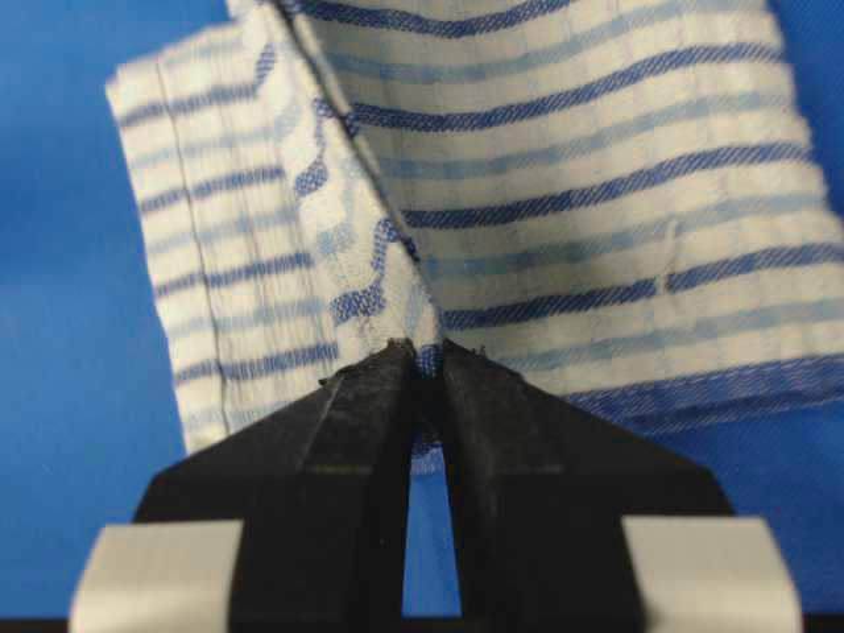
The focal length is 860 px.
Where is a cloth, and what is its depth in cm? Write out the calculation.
Pixel: (575, 190)
Endpoints: (143, 227), (825, 203)
Span in the image = sqrt((825 - 143)**2 + (227 - 203)**2) = 682 px
True span ~ 17.8 cm
Depth = focal length * true span / span in the image = 860 * 17.8 / 682 = 22.4 cm
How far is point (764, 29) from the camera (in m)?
0.203
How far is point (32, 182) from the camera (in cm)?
25.8
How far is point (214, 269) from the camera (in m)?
0.235
